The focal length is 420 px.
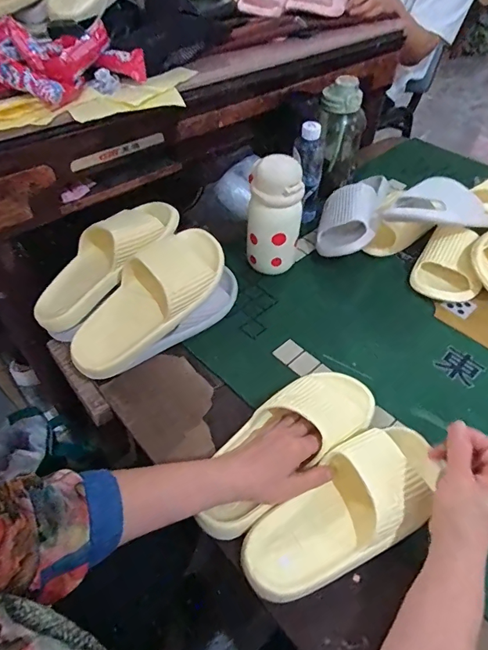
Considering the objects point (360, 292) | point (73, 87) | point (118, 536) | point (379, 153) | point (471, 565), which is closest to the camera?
point (471, 565)

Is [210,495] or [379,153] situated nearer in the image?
[210,495]

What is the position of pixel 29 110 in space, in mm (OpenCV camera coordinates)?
(-253, -254, 497)

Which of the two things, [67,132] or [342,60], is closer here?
[67,132]

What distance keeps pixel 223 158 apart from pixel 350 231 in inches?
10.32

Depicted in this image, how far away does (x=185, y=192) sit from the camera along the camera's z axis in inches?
30.75

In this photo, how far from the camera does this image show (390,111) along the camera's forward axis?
4.315 feet

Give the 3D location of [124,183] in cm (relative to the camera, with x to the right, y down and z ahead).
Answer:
(-18.1, -21.6, 63.9)

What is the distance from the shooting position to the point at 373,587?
1.349ft

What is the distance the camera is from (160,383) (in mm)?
577

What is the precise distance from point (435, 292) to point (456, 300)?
0.035 m

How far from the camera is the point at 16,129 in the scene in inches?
19.43

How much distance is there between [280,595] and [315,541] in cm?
6.0

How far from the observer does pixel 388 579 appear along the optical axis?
41.1 centimetres

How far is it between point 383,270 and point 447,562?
1.561ft

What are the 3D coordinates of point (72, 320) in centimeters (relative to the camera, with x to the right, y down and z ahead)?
(-23.6, -0.6, 58.4)

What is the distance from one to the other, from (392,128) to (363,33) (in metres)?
0.573

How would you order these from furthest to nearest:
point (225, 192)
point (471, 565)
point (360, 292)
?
point (225, 192) > point (360, 292) > point (471, 565)

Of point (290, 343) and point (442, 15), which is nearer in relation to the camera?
point (290, 343)

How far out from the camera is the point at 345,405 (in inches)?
20.07

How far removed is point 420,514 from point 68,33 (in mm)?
751

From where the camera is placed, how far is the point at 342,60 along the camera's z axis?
2.680ft

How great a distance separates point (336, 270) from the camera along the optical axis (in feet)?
2.364
